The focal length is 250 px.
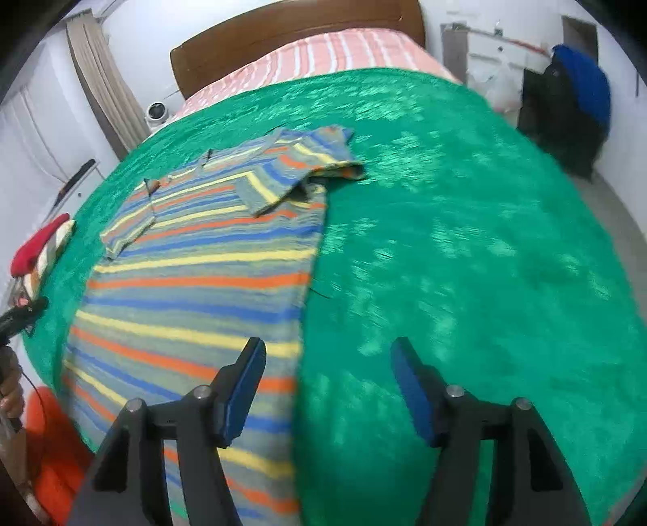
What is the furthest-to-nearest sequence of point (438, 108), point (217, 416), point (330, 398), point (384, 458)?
point (438, 108)
point (330, 398)
point (384, 458)
point (217, 416)

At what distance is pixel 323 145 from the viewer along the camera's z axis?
0.301 m

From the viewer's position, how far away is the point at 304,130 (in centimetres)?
36.3

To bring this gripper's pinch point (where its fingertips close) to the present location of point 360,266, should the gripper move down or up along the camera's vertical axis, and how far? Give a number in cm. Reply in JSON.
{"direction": "up", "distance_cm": 4.5}

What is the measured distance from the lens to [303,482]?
10.9 centimetres

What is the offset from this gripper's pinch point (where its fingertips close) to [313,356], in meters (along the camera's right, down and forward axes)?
(-0.009, 0.013, 0.024)

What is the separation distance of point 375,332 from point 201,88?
2034mm

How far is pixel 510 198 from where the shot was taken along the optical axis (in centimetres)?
19.0

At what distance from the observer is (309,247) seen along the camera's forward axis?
20.0cm

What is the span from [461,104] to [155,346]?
0.611 meters

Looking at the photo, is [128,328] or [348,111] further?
[348,111]

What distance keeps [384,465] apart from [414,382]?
0.070m

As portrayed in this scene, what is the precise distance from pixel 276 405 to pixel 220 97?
1453mm

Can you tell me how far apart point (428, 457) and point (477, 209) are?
199 millimetres

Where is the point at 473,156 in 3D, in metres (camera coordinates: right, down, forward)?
(0.178, -0.146, 0.236)

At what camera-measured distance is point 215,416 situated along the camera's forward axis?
0.211 ft

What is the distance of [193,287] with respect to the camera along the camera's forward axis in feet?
0.664

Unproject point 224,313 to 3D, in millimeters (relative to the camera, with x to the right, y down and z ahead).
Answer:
(-78, 27, 180)

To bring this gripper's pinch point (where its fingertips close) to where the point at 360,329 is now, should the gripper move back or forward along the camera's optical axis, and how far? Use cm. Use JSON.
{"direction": "forward", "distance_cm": 2.8}

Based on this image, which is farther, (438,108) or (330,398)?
(438,108)

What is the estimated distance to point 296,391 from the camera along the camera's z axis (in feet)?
0.464

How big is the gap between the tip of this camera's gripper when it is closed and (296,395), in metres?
0.041

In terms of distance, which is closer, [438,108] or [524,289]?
[524,289]

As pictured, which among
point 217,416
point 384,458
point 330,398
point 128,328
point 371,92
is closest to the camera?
point 217,416

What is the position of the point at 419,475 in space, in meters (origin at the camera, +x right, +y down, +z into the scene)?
(0.052, 0.109, 0.099)

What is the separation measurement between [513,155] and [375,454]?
0.364m

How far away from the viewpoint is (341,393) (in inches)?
5.36
